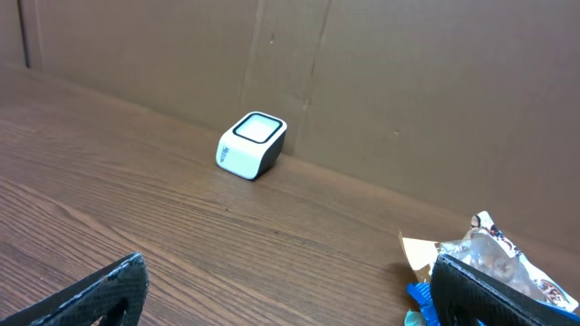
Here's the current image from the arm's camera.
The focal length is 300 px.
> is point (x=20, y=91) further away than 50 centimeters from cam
Yes.
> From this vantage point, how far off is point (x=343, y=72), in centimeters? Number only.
57.6
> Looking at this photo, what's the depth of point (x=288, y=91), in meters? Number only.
0.623
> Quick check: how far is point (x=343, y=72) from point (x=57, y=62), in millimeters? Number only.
799
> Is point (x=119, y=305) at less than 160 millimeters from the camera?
Yes.
